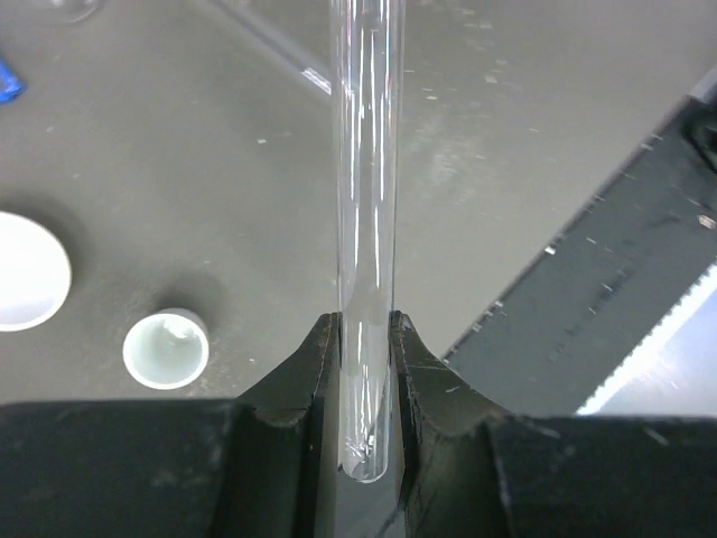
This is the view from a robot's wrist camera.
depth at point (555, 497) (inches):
1.2
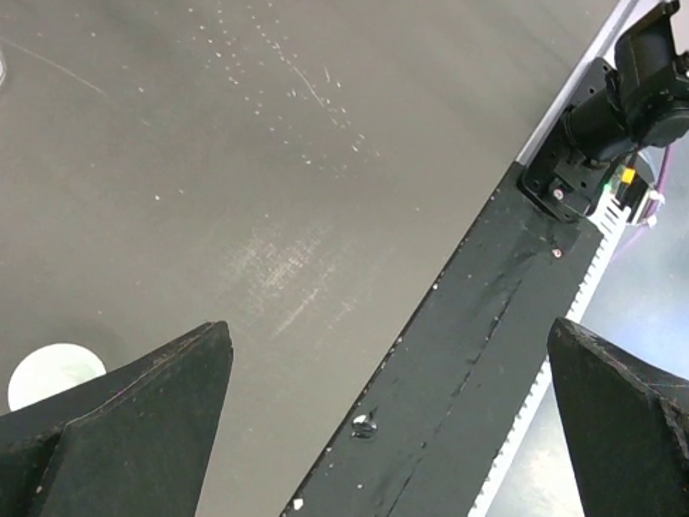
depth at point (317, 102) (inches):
17.2
